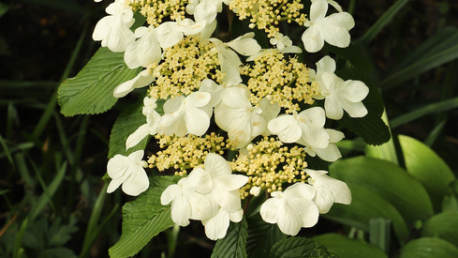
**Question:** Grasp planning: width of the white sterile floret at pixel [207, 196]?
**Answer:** Approx. 1.5 in

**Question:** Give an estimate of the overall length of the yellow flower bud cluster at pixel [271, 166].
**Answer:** Approx. 1.3 in

